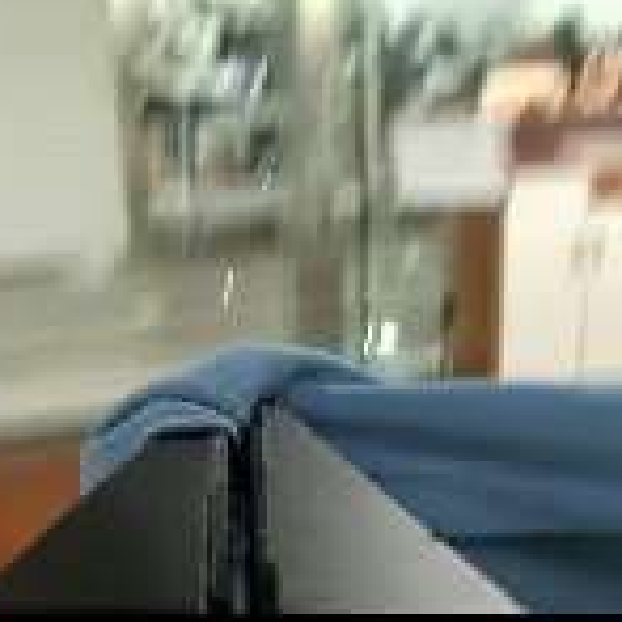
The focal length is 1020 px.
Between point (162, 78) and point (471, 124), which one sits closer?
point (471, 124)

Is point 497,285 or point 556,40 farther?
point 556,40

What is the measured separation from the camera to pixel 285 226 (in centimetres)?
307.7

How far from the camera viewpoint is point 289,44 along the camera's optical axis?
2973mm

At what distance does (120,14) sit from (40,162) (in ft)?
1.658

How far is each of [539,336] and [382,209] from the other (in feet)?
1.837

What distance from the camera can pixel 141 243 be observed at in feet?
10.322

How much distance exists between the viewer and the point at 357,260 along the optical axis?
2.868 m

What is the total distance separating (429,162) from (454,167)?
6.9 centimetres

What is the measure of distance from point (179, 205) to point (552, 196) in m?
1.153

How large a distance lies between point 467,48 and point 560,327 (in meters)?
0.923

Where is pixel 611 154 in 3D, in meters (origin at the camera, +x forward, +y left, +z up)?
(2.756, -0.802, 0.420)

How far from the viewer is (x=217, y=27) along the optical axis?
121.65 inches

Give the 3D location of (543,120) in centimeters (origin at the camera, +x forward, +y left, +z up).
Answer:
(283.0, -64.1, 52.7)

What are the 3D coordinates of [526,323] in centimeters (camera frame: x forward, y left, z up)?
(269.2, -56.2, -3.2)

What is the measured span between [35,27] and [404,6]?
1075 mm

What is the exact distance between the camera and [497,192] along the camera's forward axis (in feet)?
8.503

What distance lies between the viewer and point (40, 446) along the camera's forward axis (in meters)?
2.386

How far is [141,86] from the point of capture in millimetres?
3047

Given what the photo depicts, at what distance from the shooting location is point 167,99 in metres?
3.082

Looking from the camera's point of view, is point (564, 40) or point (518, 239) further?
point (564, 40)
